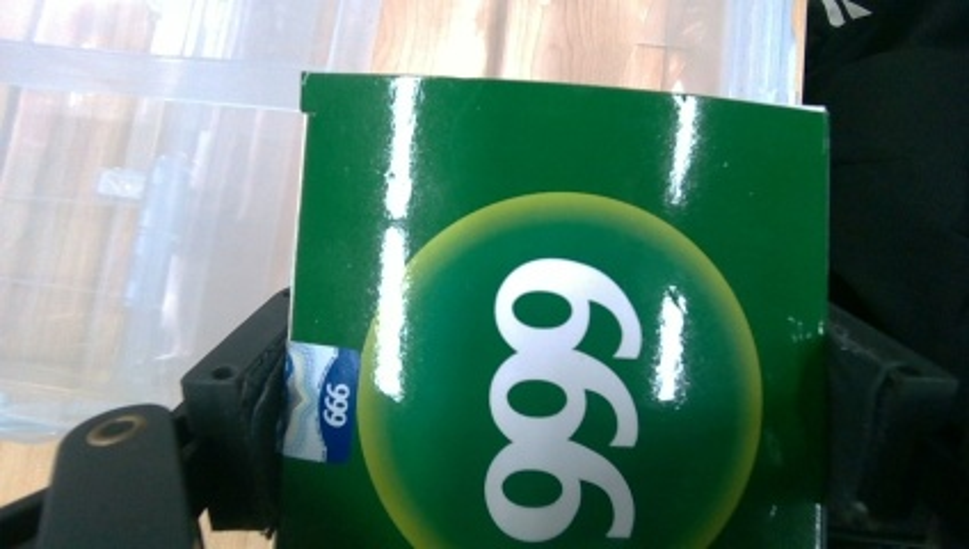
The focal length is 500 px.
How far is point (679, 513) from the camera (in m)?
0.069
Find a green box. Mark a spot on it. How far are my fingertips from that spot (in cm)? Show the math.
Where the fingertips would meet: pixel (527, 307), depth ≈ 11.4 cm
Green box: pixel (556, 371), depth ≈ 6.9 cm
Ahead = object depth − fingertip depth = 6.9 − 11.4 = -4.5 cm
Right of the fingertips ≈ 0.0 cm
Down from the fingertips ≈ 0.6 cm
Total distance = √(ahead² + right² + down²) = √((-4.5)² + 0.0² + 0.6²) = 4.5 cm
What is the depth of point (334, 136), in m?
0.071
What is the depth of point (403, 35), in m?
0.273
